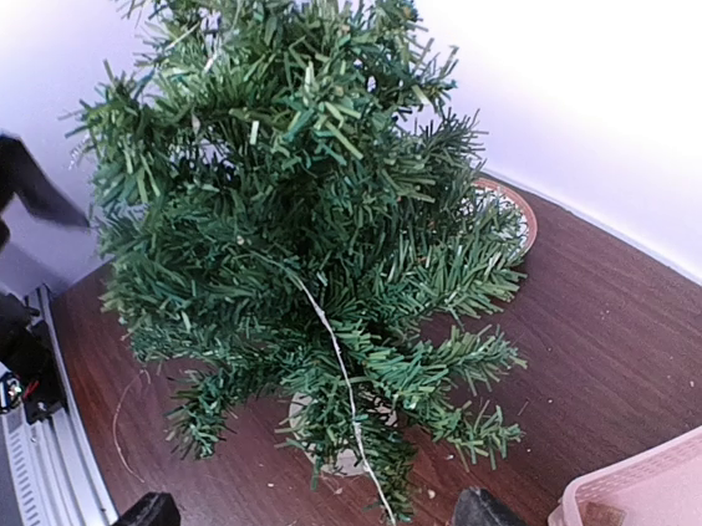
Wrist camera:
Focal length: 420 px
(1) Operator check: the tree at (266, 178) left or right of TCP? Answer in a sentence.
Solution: To grasp the tree at (266, 178), the jaws have to slide left.
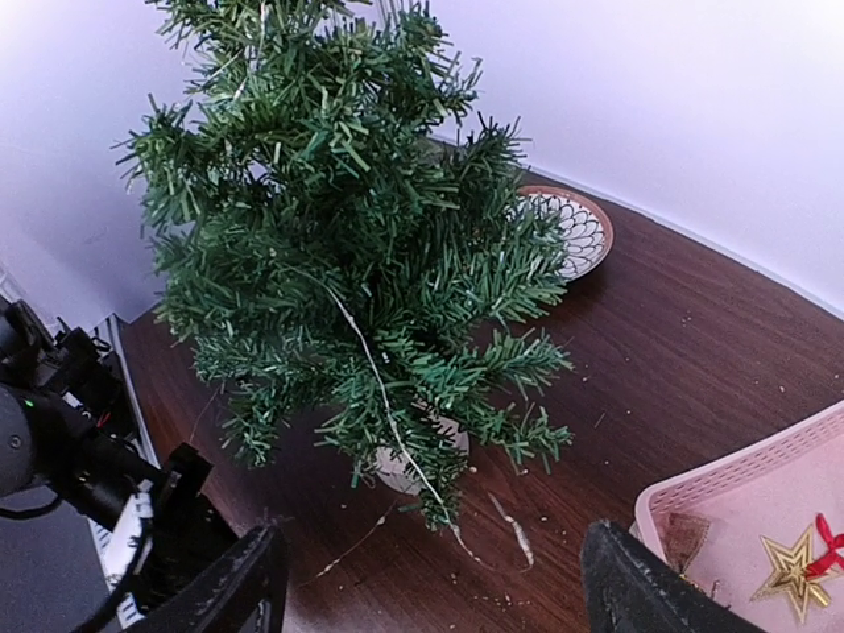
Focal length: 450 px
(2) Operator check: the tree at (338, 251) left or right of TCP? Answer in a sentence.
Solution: To grasp the tree at (338, 251), the jaws have to slide left.
